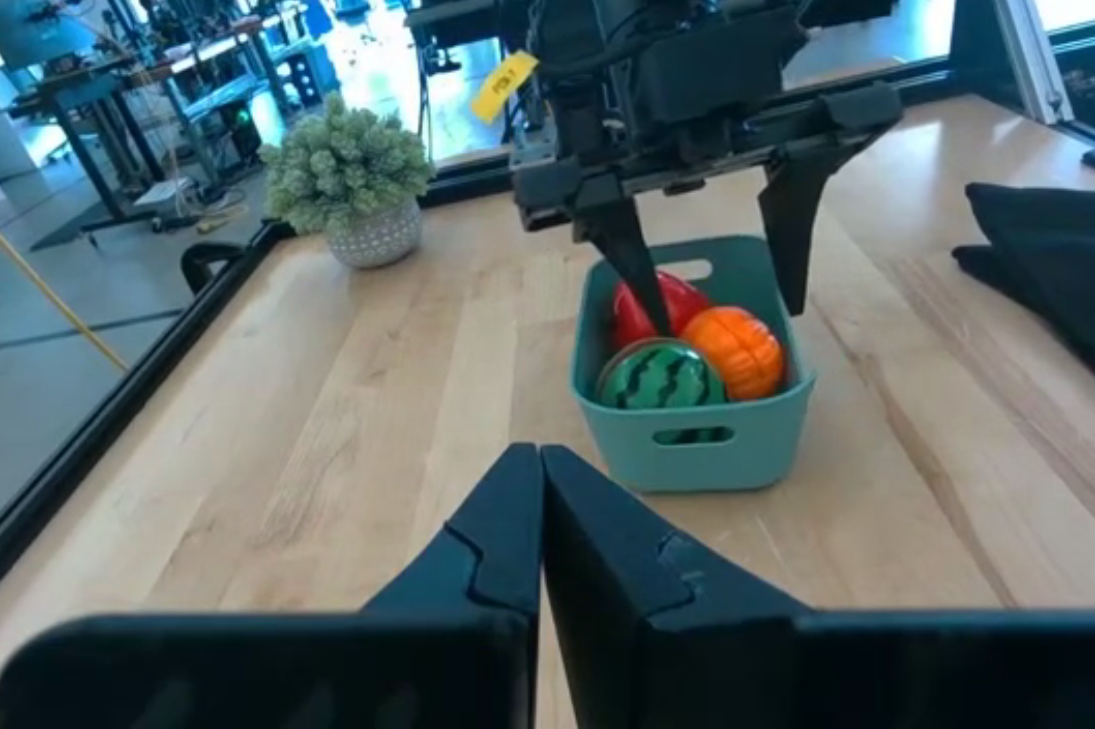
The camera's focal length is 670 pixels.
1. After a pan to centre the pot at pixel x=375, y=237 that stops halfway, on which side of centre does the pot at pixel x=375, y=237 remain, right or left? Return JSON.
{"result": "left"}
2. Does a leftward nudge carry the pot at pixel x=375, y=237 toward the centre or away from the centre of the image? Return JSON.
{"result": "away from the centre"}
